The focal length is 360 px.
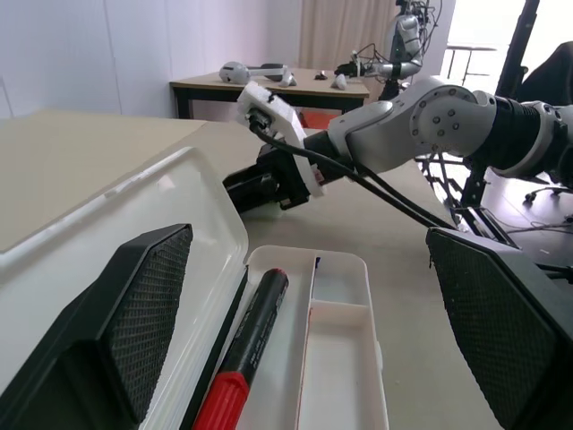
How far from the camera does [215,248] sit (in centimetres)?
23.6

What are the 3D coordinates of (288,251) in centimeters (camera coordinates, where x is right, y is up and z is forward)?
(0.2, -2.9, 28.7)

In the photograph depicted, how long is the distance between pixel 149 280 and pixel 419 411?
172mm

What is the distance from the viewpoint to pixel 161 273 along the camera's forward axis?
7.9cm

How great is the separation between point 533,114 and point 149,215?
311 mm

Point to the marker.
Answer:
(243, 358)

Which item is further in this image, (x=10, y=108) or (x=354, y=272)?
(x=10, y=108)

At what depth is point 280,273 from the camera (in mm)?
262

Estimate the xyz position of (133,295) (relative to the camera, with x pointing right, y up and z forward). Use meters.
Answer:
(-0.028, -0.015, 0.065)

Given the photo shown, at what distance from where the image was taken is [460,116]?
284 mm

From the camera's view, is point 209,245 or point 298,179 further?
point 298,179

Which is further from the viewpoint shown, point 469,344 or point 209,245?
point 209,245

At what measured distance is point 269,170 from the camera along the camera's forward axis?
1.084 feet

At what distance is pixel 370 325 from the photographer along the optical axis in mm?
217

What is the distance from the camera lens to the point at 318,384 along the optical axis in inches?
7.60

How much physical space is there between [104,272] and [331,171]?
26.0 cm

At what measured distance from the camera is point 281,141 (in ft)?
0.994

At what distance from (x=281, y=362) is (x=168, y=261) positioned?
14.8 centimetres
